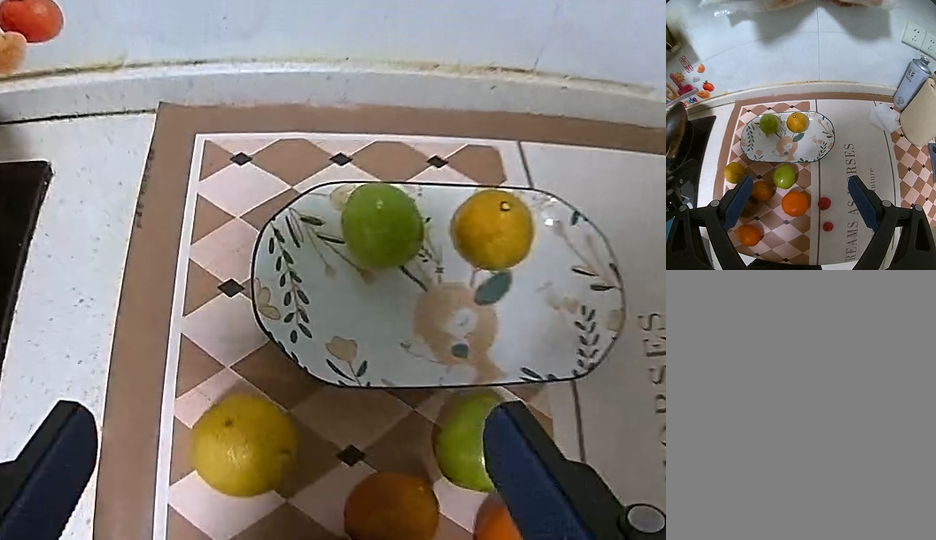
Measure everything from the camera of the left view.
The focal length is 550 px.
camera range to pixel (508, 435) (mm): 103
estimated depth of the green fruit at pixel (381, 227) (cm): 35.9
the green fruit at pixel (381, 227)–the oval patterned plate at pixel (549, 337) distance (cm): 15.0
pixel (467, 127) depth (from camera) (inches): 18.8
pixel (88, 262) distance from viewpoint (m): 0.391
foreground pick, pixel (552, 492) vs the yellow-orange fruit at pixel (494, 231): pixel (552, 492)
